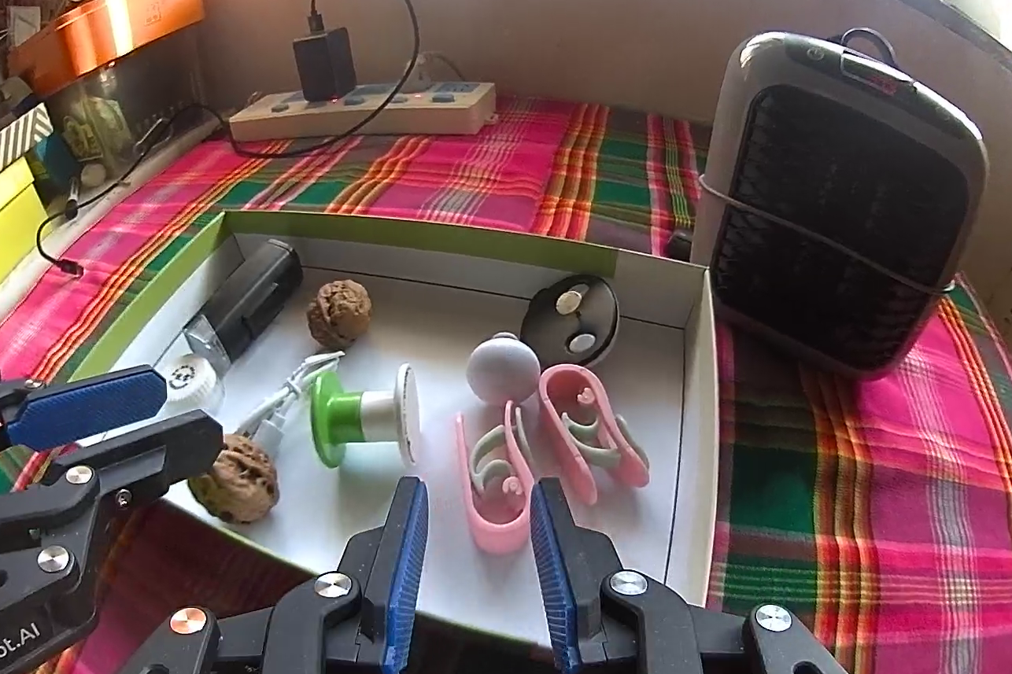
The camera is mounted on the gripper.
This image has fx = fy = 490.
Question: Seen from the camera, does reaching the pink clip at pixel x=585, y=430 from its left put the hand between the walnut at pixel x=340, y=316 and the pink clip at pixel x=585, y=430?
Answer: Yes

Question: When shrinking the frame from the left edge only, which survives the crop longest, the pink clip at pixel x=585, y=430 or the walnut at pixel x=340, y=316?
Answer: The pink clip

